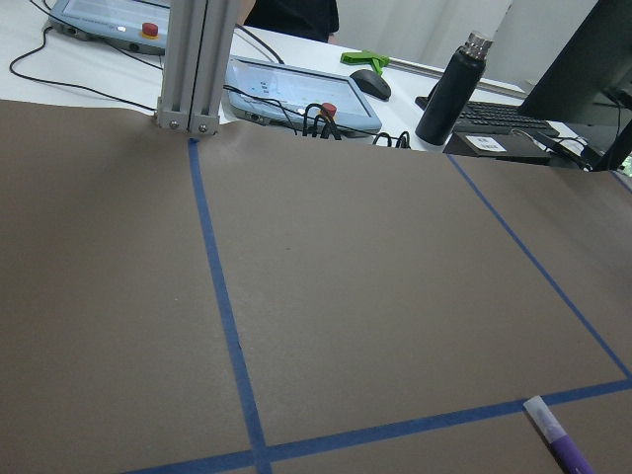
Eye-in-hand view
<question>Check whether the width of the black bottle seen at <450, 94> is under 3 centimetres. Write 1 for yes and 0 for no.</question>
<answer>0</answer>
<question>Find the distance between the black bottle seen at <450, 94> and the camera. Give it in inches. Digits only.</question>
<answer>36.3</answer>
